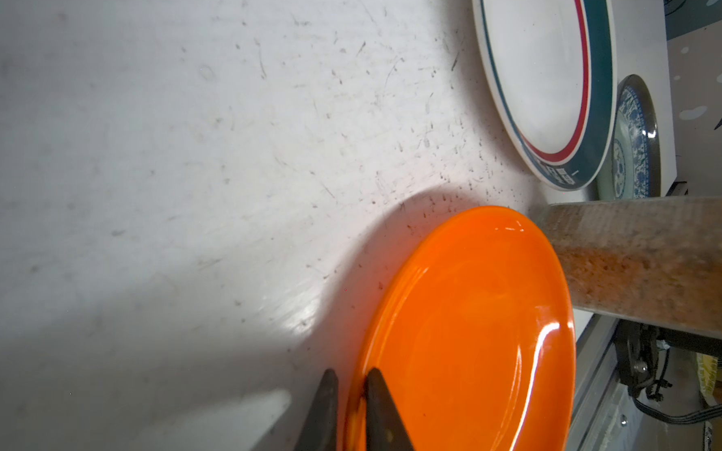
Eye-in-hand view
<question>Could you check which is nearer to the camera, the spot at (523, 83) or the spot at (220, 179)?</question>
<answer>spot at (220, 179)</answer>
<question>How far is the spot at (220, 179) away from the spot at (523, 83), in centimeters?</question>
<answer>17.3</answer>
<question>Let me check the distance from the spot at (69, 46) to the spot at (76, 75). Measure in centimeters.</question>
<answer>0.6</answer>
<question>Say the depth of the spot at (463, 122). Measure in centimeters.</question>
<answer>13.5</answer>
<question>Find the difference in distance from the camera, the spot at (538, 235) versus the spot at (76, 75). Measure in centimeters.</question>
<answer>8.1</answer>
<question>Calculate the distance from the spot at (473, 407) to the spot at (463, 122). Measure in centimeters.</question>
<answer>12.9</answer>
<question>From this vantage point, how far off is the spot at (69, 46), in centimeters?</question>
<answer>5.8</answer>
